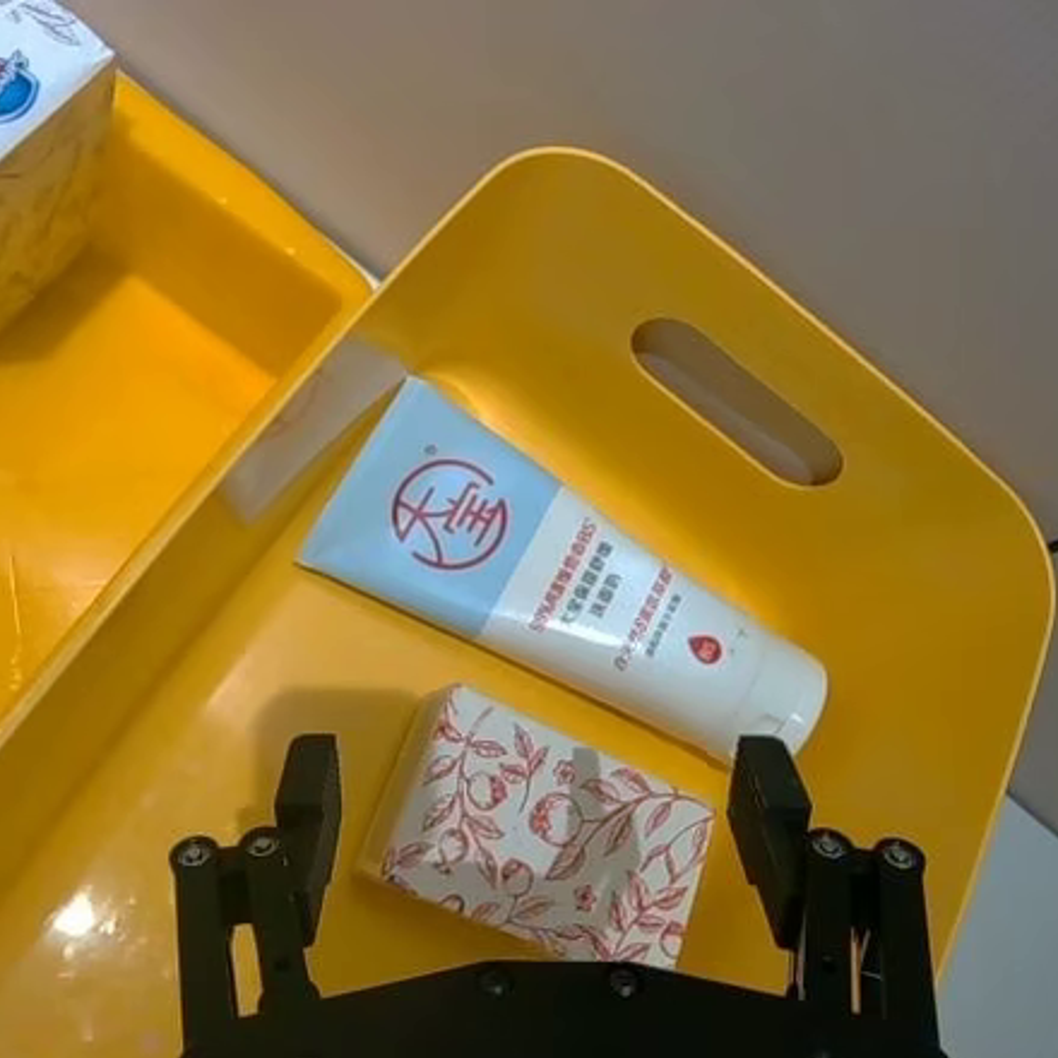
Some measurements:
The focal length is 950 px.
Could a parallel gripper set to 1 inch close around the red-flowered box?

No

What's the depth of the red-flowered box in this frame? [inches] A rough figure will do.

11 inches

